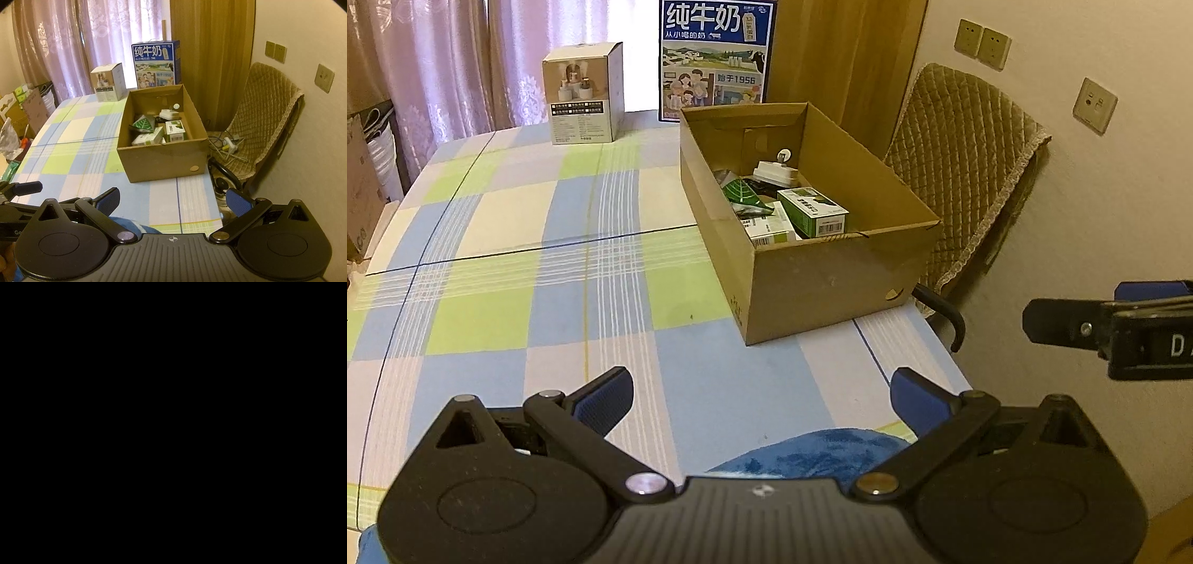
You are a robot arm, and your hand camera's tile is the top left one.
[request] For pixel (140, 91) and pixel (198, 121), whose distance to the camera is larger? Reply in plain English.
[reply] That's pixel (140, 91).
[request] Need depth of the open brown cardboard box at pixel (162, 160) from the camera. Reply in plain English.
[reply] 0.390 m.
[request] Compare the depth of pixel (56, 66) and pixel (150, 68); which is closer to the camera? Reply in plain English.
[reply] Should be pixel (150, 68).
[request] Do you think pixel (155, 53) or pixel (206, 171) is closer to the camera? Reply in plain English.
[reply] I'd say pixel (206, 171).
[request] Depth to pixel (287, 238), please. Reply in plain English.
[reply] It's about 0.047 m away.
